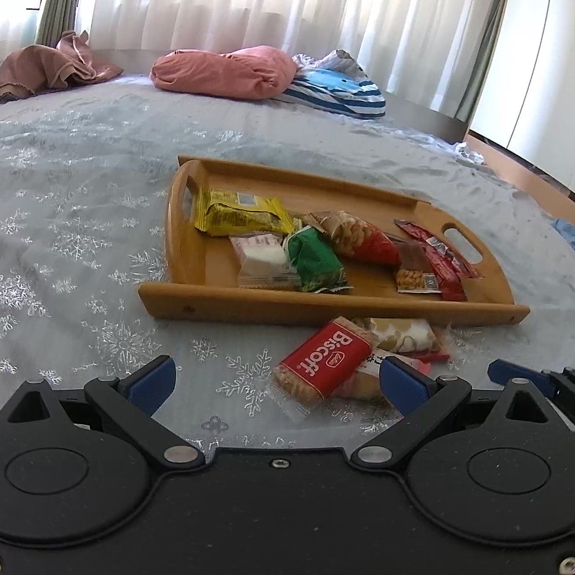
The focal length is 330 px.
the red Biscoff packet at x=304, y=378 z-depth: 17.8 cm
the wooden tray depth estimate: 24.6 cm
farther object (the yellow snack packet at x=224, y=212 | the pink pillow): the pink pillow
lens-to-snowflake bedspread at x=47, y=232 distance: 23.3 cm
